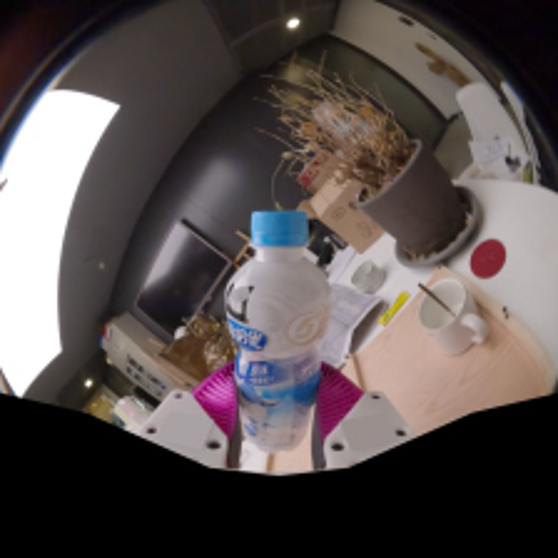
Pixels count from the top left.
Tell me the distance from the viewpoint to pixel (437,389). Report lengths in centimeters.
about 21.6 centimeters

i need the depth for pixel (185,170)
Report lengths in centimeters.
about 232.8 centimeters

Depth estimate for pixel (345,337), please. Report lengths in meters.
about 0.521 meters

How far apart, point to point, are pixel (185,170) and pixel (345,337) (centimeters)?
about 272.2 centimeters

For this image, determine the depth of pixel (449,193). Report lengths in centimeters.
about 30.6 centimeters

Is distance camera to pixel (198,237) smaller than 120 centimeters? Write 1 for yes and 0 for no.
0

